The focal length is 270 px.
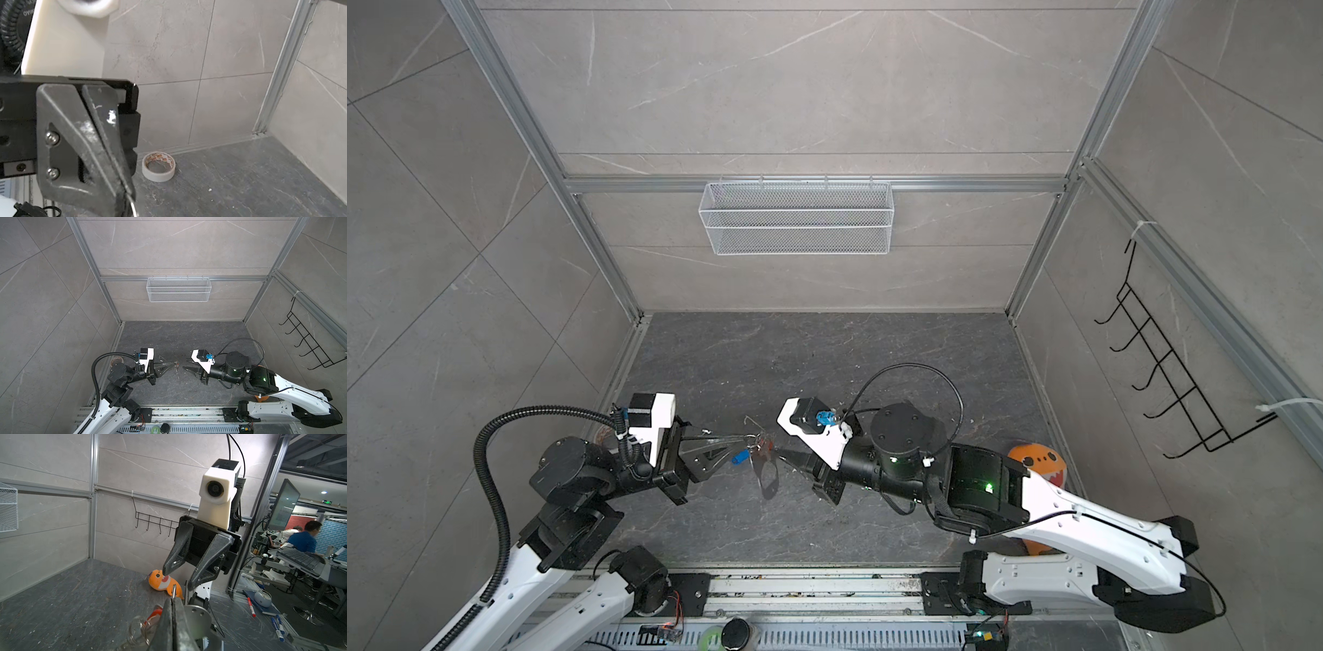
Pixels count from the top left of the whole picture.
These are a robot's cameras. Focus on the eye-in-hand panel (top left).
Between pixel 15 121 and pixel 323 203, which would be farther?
pixel 323 203

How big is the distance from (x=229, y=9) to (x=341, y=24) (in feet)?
0.944

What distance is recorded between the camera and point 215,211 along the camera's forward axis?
624 millimetres

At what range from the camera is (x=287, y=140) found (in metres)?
0.906

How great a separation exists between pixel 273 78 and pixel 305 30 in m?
0.152

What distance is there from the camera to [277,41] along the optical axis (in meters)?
0.860

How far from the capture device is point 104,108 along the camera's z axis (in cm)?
15.2

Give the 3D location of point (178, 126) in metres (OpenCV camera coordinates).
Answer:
(0.011, 0.062, 0.857)

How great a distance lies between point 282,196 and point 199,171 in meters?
0.225

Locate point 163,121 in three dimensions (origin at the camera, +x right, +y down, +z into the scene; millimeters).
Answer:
(-36, 45, 824)

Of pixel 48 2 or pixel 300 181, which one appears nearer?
pixel 48 2

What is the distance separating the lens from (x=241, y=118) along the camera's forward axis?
95.7 cm

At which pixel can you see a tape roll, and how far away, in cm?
(157, 167), 72.2 cm

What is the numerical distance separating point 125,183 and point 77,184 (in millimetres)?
46

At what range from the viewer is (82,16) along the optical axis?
160mm

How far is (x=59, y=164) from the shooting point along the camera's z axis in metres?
0.153

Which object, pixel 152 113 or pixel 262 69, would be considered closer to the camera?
pixel 152 113

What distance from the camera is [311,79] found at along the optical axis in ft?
2.712
